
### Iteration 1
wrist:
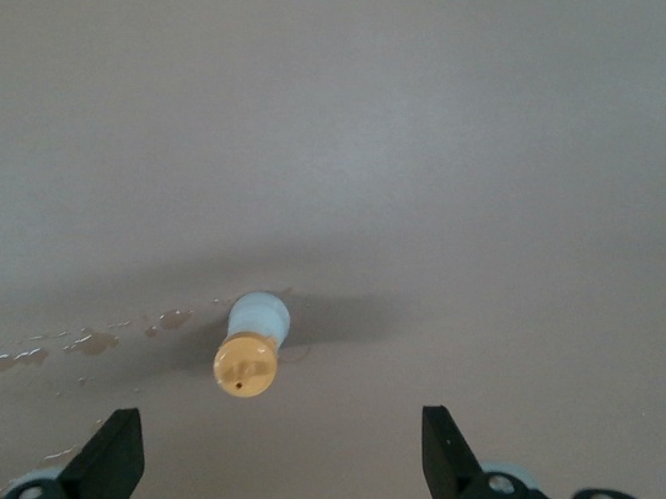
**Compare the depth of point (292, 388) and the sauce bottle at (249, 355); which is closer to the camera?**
the sauce bottle at (249, 355)


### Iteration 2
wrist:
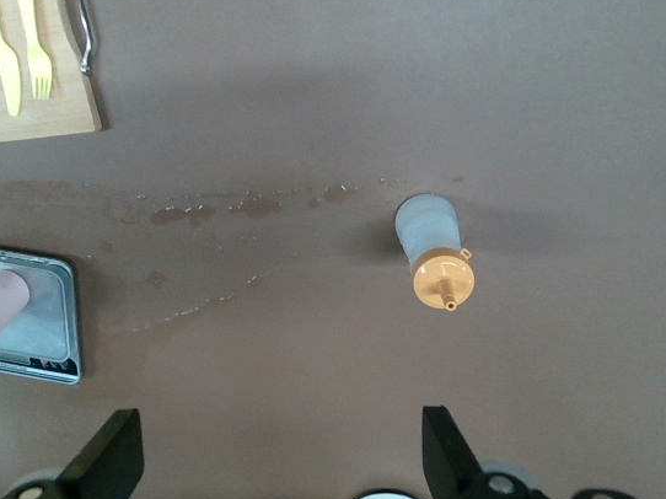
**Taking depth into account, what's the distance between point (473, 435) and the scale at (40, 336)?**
0.625 m

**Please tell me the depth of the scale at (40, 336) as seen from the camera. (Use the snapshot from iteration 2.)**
0.634 m

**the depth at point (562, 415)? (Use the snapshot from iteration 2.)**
0.669 m

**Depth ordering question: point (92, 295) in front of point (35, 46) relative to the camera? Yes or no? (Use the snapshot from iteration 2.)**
no

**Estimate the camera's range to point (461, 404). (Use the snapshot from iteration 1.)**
0.592 m

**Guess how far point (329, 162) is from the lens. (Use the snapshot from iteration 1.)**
0.550 m

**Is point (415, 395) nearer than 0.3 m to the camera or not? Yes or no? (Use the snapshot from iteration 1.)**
no

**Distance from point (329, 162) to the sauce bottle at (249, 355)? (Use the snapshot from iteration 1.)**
0.248 m

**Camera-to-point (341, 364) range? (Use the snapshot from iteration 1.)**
0.575 m

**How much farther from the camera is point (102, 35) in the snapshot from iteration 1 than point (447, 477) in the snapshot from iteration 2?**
0.398 m

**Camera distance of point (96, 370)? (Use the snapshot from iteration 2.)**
0.701 m

